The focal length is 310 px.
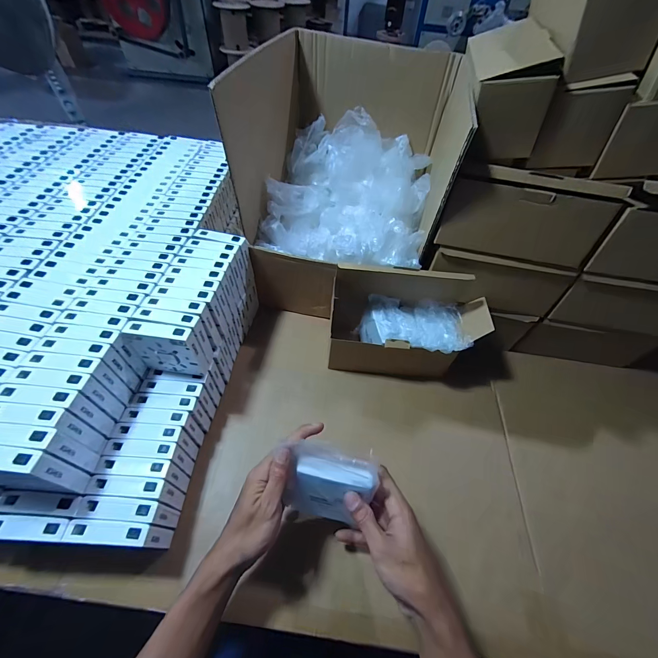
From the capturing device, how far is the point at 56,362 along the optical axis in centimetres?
35.8

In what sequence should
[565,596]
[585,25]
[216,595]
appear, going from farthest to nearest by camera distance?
[565,596] > [585,25] > [216,595]

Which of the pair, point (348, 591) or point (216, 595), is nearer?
point (216, 595)

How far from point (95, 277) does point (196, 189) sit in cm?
25.1

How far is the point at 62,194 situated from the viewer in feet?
1.82

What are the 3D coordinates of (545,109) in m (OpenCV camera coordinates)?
(0.273, -0.277, 0.392)

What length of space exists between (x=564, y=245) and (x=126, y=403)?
64.8 centimetres

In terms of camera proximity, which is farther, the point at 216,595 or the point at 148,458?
the point at 148,458

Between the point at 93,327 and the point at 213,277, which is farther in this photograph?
the point at 213,277

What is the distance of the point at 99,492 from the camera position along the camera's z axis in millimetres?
357

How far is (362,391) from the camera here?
582mm

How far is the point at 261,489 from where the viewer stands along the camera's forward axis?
0.33 metres

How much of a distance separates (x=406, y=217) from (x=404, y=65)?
0.26m

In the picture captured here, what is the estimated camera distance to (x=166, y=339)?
1.295ft

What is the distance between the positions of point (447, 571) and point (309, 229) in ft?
1.82

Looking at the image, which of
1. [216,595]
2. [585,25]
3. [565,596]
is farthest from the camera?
[565,596]

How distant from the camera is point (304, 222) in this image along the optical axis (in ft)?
1.82

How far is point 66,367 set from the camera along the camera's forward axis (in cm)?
35.2

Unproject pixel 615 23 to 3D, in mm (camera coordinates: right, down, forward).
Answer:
(322, -343, 348)

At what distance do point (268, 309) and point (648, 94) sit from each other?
62.5 centimetres

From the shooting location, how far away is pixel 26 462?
11.42 inches

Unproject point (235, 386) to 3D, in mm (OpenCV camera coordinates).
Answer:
(-163, 100, 540)

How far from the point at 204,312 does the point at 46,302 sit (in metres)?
0.20
